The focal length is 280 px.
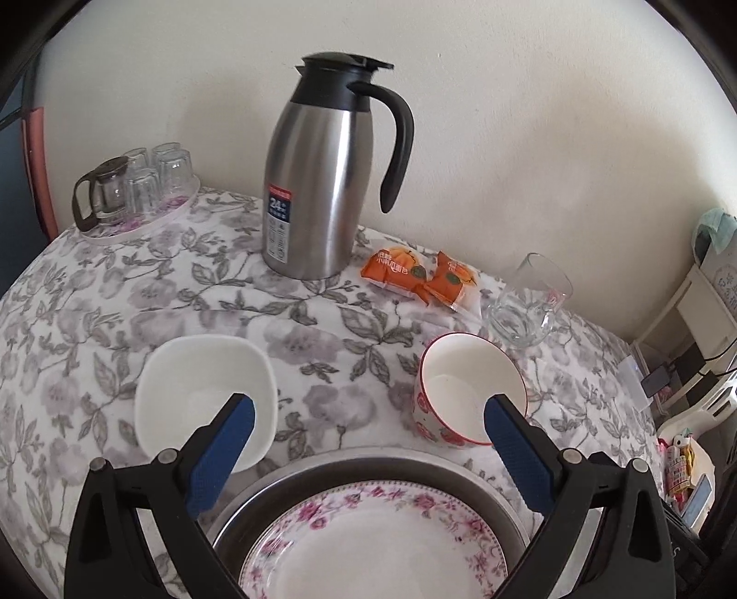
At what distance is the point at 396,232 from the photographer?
49.9cm

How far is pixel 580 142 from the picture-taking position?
0.29 m

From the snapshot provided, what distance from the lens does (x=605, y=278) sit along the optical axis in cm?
44.0

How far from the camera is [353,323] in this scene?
31.3 centimetres

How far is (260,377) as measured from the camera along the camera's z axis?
19.9cm

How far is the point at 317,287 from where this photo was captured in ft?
1.15

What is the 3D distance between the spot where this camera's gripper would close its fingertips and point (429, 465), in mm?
96

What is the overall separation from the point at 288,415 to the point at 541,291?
0.31 m

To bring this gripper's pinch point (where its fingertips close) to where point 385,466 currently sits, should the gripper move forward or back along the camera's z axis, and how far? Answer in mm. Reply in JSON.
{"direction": "forward", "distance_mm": 42}

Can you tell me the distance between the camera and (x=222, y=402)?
22.5cm

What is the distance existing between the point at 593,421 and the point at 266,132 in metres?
0.71

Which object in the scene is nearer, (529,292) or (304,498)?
(304,498)

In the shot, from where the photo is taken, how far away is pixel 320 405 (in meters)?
0.25

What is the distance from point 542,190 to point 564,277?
0.573ft

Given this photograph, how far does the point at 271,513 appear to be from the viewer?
0.14 metres

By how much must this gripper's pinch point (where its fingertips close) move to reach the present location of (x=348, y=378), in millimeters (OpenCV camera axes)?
(-19, 26, 146)

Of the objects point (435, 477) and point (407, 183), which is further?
point (407, 183)

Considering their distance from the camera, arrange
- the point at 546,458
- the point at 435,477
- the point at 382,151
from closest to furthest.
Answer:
the point at 546,458 → the point at 435,477 → the point at 382,151

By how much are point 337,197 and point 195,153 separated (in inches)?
16.46

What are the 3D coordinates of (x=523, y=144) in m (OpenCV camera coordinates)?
(0.247, -0.273, 0.337)

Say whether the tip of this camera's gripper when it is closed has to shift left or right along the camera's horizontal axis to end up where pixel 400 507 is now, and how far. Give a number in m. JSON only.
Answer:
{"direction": "right", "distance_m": 0.024}

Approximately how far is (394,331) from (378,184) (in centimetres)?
27.3

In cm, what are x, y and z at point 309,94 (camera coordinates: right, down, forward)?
(-5.8, -22.2, 21.3)

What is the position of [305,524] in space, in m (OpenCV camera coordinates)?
(-0.041, 0.136, 0.146)

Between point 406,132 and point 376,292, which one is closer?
point 406,132

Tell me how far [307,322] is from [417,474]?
19.4 cm

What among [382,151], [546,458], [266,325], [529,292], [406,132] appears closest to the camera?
[546,458]
